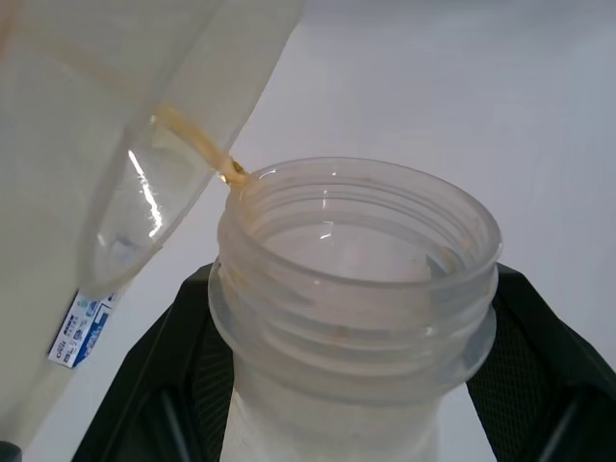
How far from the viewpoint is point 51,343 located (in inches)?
20.38

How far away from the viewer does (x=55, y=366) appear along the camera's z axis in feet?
1.863

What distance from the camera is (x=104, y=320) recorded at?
53.4 centimetres

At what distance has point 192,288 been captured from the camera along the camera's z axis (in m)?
0.075

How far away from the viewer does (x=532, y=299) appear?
0.074 meters

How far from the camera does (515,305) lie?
0.071 meters

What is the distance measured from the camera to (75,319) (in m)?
0.514

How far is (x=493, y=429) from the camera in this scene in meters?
0.072

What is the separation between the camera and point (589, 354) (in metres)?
0.065
